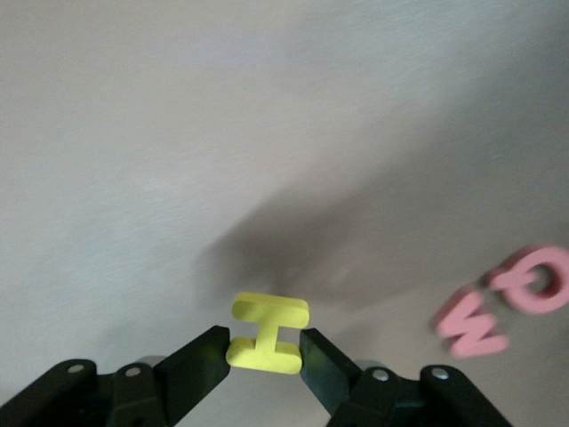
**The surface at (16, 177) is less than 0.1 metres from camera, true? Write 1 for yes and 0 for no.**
0

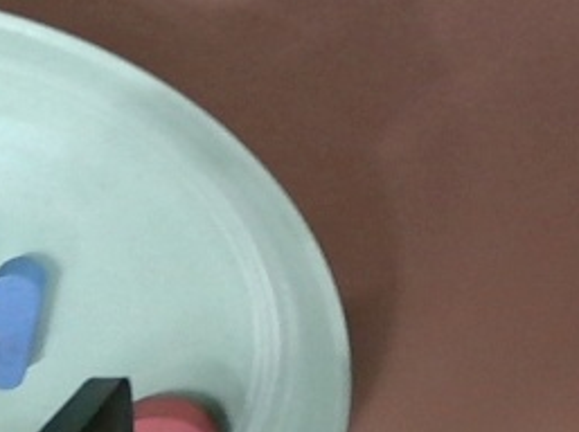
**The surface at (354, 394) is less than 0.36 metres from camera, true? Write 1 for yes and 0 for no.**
1

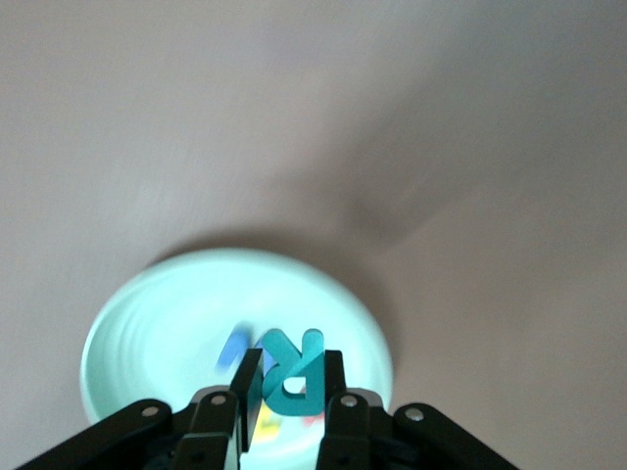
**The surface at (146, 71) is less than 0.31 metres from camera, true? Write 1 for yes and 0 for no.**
1

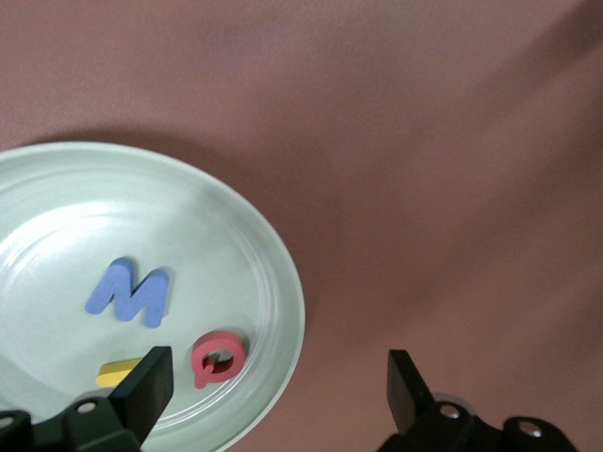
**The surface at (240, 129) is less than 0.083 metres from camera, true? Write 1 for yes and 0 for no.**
0

